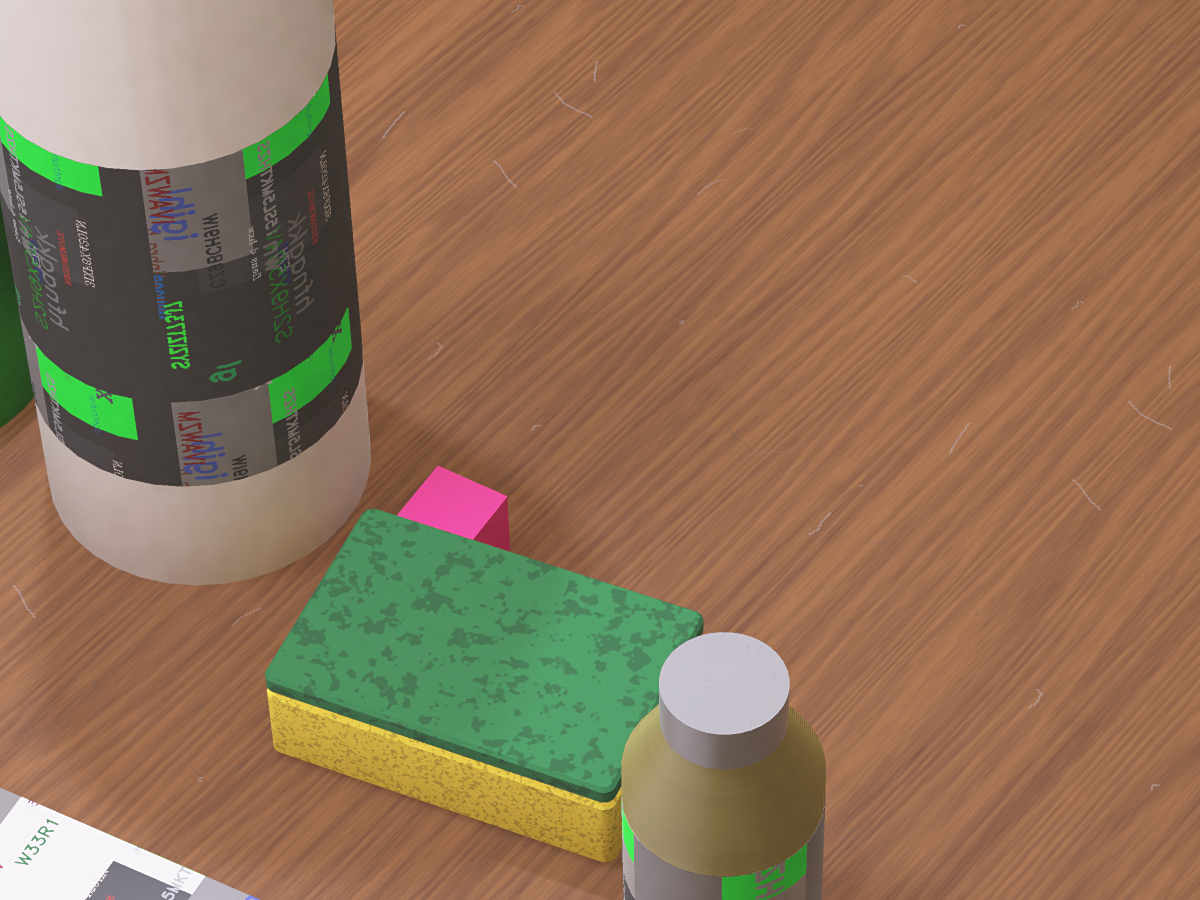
In camera coordinates, the bottle at (x=723, y=782) has a depth of 98.8 cm.
Judging by eye, the sponge at (x=474, y=680) is 108.0 cm from the camera.
Seen from the camera, the spot at pixel (x=251, y=621) lies at a depth of 113.5 cm.
Between the spot at pixel (x=853, y=159) and the spot at pixel (x=195, y=249), the nearer to the camera turns out to be the spot at pixel (x=195, y=249).
Along the camera's viewing axis, the spot at pixel (x=222, y=77) is 101.2 cm out.
Looking through the camera, the spot at pixel (x=54, y=743) is about 110.9 cm away.
From where the picture was taken, the spot at pixel (x=497, y=823) is about 108.6 cm away.
